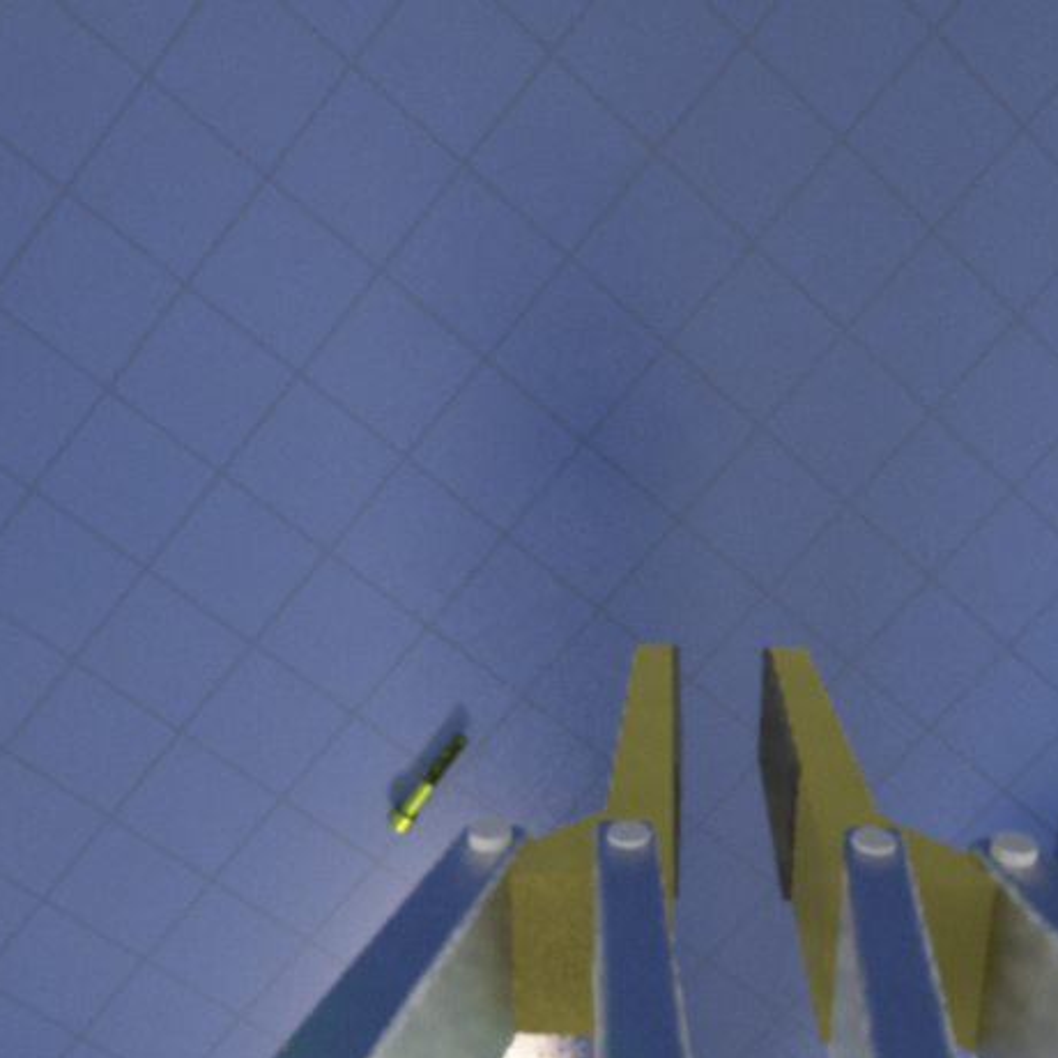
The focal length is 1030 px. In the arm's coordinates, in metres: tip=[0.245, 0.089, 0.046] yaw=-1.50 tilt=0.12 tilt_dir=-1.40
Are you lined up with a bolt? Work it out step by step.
Bolt: pixel (426, 785)
Spot straight below the gripper: (650, 529)
Error right in the picture ≈ -0.064 m
Error up in the picture ≈ -0.074 m
Picture right, in the arm's axes = (cos(yaw), sin(yaw)) = (cos(-1.50), sin(-1.50)) = (0.071, -0.997)
Picture up, in the arm's axes = (-sin(yaw), cos(yaw)) = (0.997, 0.071)
Move = error right × picture right + error up × picture up = -0.064 × (0.071, -0.997) + (-0.074) × (0.997, 0.071) = (-0.078, 0.059) m
New position = tip + move = (0.245, 0.089) + (-0.078, 0.059) = (0.167, 0.148) m
Distance to move = √((-0.078)² + 0.059²) = 0.098 m
Lined up (within 0.02 m)? 0.098 ≥ 0.02, so no
